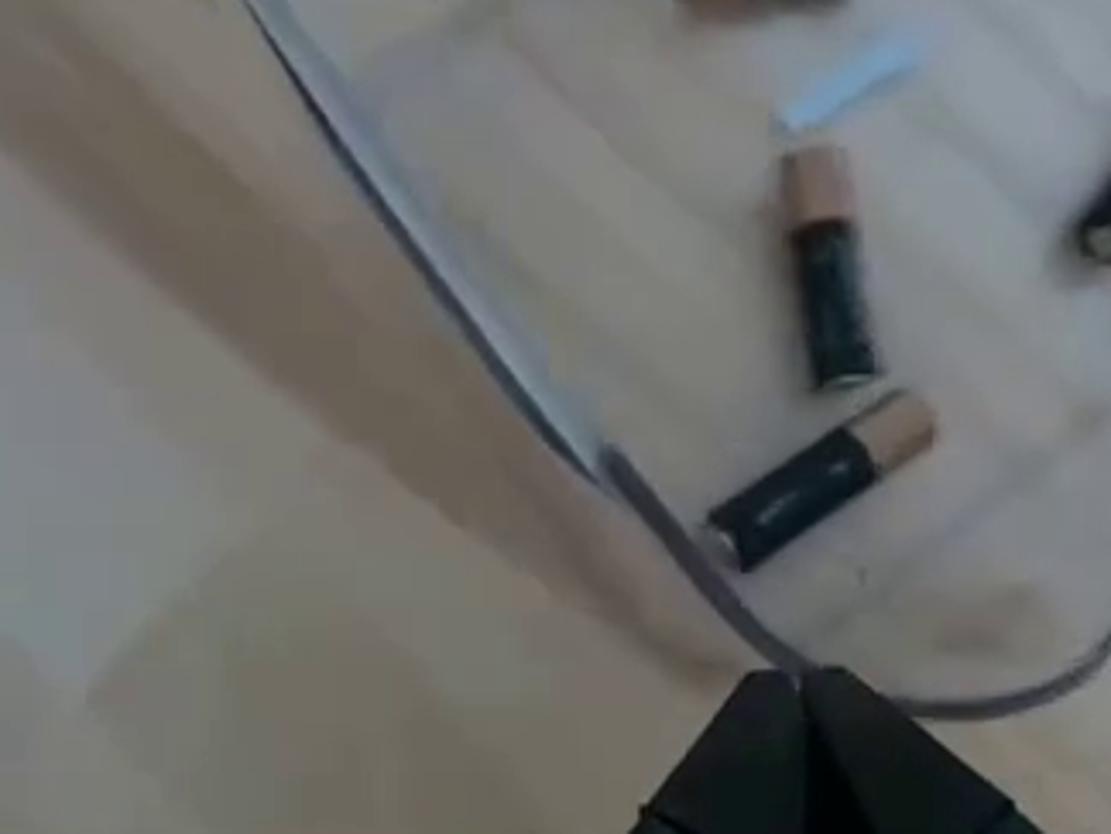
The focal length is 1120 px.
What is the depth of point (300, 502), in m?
0.210
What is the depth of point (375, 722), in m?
0.205
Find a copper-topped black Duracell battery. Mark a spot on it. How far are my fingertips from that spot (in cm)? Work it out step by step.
Where the fingertips would meet: pixel (772, 705), depth ≈ 10.9 cm
Copper-topped black Duracell battery: pixel (889, 437), depth ≈ 22.7 cm
Forward = object depth − fingertip depth = 22.7 − 10.9 = 11.8 cm
Right of the fingertips ≈ 3.5 cm
Down from the fingertips ≈ -3.4 cm
Straight-line distance = √(forward² + right² + down²) = √(11.8² + 3.5² + (-3.4)²) = 12.8 cm
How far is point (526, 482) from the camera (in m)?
0.218
